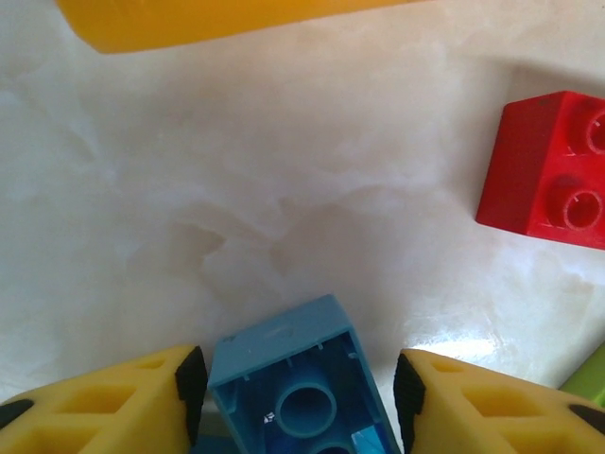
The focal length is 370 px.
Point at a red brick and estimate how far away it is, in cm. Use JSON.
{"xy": [553, 170], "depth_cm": 8.0}
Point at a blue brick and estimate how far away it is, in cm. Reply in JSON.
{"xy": [285, 355], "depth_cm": 7.6}
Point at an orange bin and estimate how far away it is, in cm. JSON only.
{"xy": [209, 19], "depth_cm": 8.2}
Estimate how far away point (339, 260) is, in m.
0.098
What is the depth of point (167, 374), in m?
0.074
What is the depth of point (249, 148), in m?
0.090
